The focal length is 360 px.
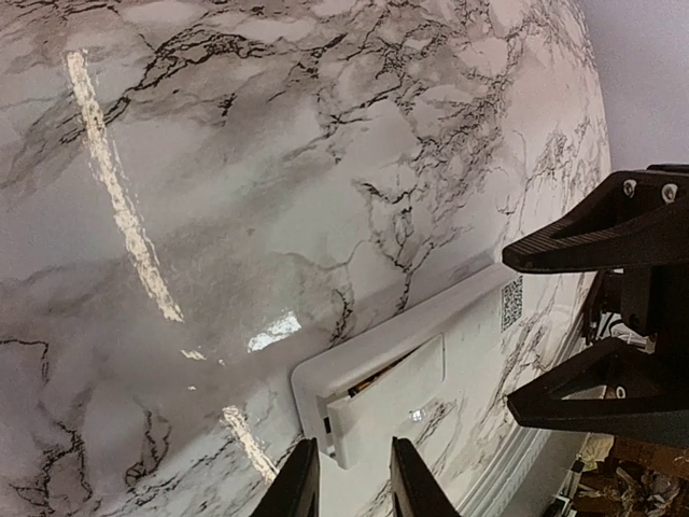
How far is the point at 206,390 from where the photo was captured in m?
0.100

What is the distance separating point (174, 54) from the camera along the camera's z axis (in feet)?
0.269

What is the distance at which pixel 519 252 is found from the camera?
0.097 metres

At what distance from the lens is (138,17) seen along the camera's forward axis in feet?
0.238

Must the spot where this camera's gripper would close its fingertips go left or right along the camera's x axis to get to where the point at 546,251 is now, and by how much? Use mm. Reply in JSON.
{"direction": "right", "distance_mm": 53}

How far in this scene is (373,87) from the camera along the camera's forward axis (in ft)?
0.431

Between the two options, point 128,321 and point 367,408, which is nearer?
point 128,321

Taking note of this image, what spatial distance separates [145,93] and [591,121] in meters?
0.513

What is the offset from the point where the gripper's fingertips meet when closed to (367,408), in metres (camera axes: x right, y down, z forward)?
(0.004, -0.007, 0.018)

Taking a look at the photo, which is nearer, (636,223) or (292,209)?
(636,223)

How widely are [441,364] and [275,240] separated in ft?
0.273

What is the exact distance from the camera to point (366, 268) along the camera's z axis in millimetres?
139

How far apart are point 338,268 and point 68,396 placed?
97 millimetres

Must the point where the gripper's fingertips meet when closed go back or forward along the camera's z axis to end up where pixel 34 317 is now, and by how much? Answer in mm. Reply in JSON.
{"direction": "back", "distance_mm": 27}

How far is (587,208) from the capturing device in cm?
10.9

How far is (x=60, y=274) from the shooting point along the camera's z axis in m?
0.071

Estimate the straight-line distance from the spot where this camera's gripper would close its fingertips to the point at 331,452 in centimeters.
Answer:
2.1

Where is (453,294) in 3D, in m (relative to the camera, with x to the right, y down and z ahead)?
(0.048, 0.013, 0.165)

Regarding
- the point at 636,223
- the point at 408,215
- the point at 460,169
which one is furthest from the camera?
the point at 460,169

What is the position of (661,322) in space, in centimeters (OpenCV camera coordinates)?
(13.6, 2.5, 11.8)

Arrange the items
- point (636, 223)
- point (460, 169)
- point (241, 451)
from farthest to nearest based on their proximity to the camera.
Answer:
point (460, 169) > point (241, 451) > point (636, 223)

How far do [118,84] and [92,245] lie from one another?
42 millimetres

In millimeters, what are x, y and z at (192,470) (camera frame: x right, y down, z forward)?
(-52, 66, 98)

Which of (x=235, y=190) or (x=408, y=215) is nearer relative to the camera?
(x=235, y=190)

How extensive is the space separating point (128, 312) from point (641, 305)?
189mm

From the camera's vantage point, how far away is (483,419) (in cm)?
23.1

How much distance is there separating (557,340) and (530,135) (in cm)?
21.5
